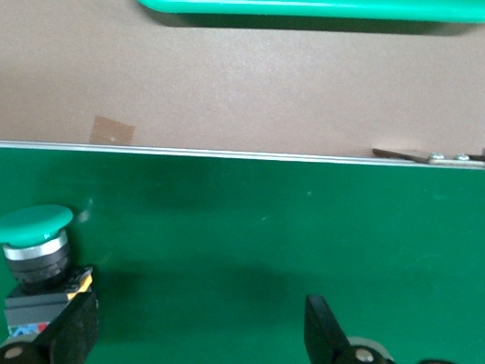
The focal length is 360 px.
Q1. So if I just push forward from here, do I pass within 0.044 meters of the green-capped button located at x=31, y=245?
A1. No.

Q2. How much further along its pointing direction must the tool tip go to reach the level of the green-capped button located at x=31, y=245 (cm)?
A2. About 1.0 centimeters.

